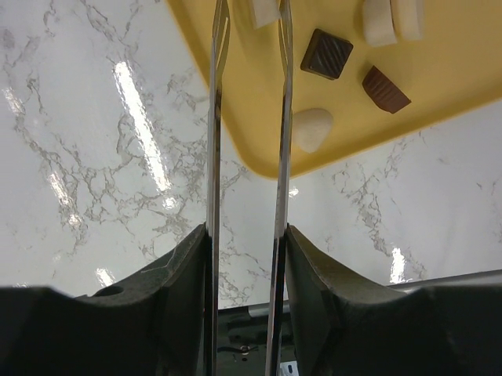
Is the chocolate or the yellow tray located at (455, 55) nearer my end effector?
My pick is the chocolate.
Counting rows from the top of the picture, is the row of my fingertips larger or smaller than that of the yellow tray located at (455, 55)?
The row number is larger for the fingertips.
